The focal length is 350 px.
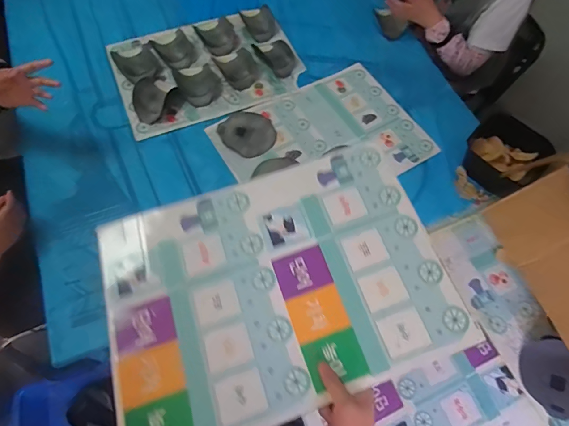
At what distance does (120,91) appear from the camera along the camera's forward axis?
3.506ft

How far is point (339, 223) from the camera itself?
0.61 metres

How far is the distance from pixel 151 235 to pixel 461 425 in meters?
0.71

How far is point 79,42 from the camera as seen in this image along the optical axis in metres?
1.19

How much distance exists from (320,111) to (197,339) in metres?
0.73

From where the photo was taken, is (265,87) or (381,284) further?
(265,87)

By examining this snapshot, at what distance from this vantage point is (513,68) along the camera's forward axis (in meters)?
1.32

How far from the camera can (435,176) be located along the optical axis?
3.096 feet

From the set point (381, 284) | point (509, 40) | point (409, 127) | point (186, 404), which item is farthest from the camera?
point (509, 40)

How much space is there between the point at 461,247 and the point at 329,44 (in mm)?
813

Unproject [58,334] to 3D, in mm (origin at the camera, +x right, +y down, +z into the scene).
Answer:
(-469, 254, 737)

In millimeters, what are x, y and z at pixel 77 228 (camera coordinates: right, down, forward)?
(-491, 37, 842)

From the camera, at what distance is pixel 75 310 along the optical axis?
2.494ft

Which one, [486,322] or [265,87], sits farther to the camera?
[265,87]

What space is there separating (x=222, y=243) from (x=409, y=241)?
1.059 feet

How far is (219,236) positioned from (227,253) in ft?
0.12

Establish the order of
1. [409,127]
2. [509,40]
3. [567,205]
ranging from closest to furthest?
[567,205] → [409,127] → [509,40]

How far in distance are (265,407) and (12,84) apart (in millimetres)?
861

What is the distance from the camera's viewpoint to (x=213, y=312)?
565 mm

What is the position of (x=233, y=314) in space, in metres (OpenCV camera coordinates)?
(-0.082, 0.165, 0.561)

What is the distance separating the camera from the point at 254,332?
54.6 centimetres

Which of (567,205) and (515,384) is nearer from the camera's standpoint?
(567,205)

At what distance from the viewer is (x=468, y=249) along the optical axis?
83.6cm
